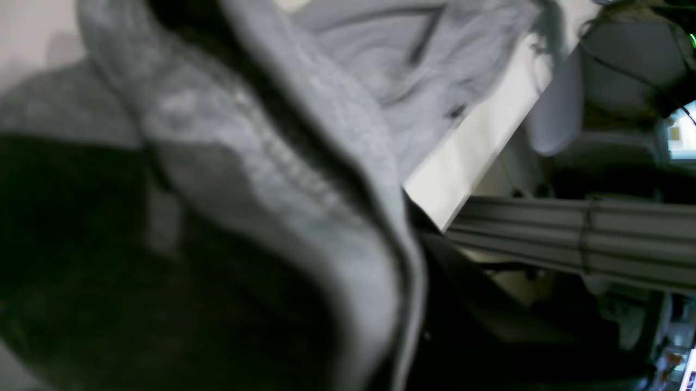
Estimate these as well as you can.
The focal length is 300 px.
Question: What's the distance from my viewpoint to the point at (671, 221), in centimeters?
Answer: Depth: 26 cm.

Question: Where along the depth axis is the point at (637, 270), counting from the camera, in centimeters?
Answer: It's roughly 27 cm from the lens.

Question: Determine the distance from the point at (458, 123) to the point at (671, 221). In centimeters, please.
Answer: 21 cm or so.

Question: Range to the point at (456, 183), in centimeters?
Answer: Maybe 34 cm.

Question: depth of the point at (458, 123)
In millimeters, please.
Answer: It's about 320 mm away.

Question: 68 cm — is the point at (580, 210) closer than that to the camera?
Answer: Yes.

